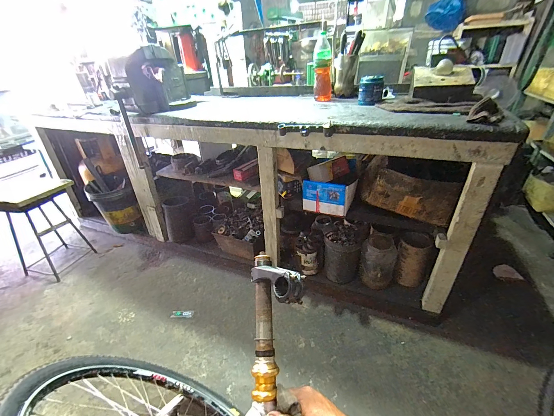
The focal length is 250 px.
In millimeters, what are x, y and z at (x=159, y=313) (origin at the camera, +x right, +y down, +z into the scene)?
(-567, 509, 1206)

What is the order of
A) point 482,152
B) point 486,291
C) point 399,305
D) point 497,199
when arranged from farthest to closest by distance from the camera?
point 497,199, point 486,291, point 399,305, point 482,152

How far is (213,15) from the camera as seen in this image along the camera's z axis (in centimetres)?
153.3

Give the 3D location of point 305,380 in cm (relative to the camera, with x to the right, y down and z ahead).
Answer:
(10.4, 63.9, 92.4)

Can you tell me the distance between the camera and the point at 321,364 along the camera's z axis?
0.977 meters

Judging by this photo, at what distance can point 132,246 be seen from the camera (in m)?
1.644

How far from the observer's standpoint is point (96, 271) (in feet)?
4.778

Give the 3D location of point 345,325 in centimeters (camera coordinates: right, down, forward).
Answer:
(30.1, 51.9, 110.3)

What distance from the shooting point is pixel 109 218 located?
1.545 metres

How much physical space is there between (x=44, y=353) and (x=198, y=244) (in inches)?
30.74

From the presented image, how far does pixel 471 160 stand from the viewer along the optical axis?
0.750 m

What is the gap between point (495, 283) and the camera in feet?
4.263

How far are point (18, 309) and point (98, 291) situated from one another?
359 mm

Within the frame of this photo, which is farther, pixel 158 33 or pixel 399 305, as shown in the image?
pixel 158 33

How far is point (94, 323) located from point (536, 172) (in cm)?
271.5

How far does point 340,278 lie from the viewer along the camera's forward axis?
3.872 feet

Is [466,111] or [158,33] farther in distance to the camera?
[158,33]

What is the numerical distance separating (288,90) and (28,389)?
146.4 centimetres

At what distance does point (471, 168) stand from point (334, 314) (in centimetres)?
79.2

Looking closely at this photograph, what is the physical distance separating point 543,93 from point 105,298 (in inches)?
120.91

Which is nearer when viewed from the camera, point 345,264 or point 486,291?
point 345,264

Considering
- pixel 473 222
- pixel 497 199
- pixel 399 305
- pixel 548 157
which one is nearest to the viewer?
pixel 473 222

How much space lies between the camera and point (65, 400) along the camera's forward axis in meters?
0.880
